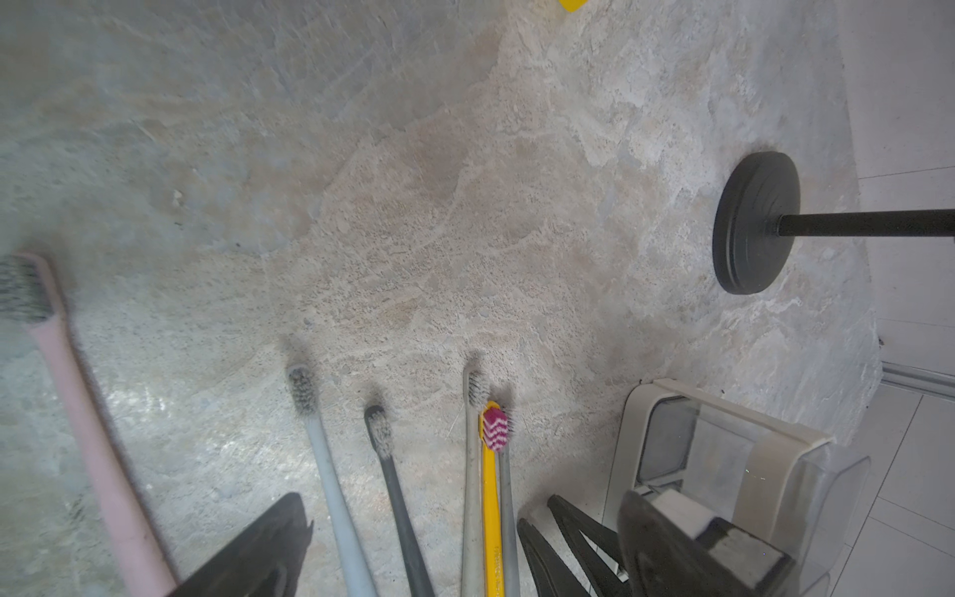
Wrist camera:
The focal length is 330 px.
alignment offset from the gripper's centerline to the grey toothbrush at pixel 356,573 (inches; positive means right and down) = (-2.2, 4.2)
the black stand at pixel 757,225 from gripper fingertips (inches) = 12.7
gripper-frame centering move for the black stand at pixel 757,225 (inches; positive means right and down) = (9.5, -1.0)
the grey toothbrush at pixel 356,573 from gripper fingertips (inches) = 4.9
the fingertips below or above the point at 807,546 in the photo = above
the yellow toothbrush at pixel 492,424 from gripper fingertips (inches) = 3.5
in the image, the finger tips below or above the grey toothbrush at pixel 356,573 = above
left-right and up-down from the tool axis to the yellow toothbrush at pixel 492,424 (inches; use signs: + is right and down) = (0.6, 1.8)
